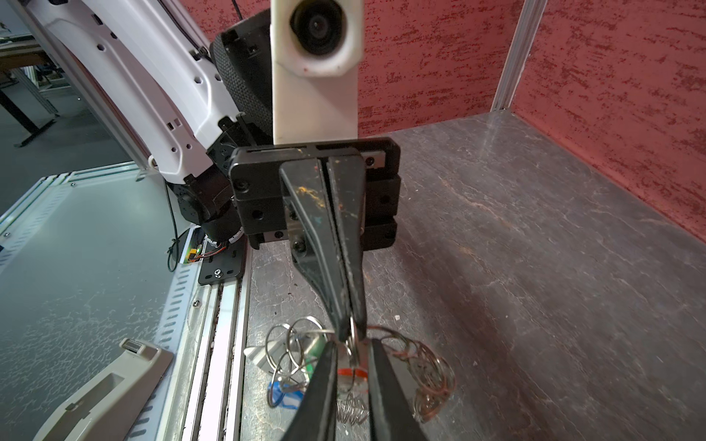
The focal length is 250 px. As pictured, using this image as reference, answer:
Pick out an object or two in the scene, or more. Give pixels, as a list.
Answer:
- green-tagged key (316,349)
- blue-tagged key (286,397)
- red-tagged key (353,371)

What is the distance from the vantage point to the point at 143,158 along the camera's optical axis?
24.86 inches

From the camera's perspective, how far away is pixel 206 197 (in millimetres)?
363

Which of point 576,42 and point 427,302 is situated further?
point 576,42

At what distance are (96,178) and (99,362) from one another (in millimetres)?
511

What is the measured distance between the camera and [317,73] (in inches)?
4.24

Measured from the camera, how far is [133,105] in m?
0.290

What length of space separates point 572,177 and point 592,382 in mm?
380

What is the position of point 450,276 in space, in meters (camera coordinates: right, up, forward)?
(0.158, -0.090, 0.384)

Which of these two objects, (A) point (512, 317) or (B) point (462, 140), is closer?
(A) point (512, 317)

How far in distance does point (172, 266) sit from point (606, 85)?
89.3 centimetres

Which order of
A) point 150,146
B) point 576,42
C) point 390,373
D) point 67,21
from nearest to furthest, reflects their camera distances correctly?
1. point 390,373
2. point 67,21
3. point 150,146
4. point 576,42

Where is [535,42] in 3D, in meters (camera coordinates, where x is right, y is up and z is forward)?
(0.475, 0.407, 0.629)

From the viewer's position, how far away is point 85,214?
1.806 feet

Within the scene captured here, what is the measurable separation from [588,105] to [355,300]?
2.383ft

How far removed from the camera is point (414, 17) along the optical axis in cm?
58.1

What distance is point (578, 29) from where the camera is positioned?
528 millimetres

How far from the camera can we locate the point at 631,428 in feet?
0.835
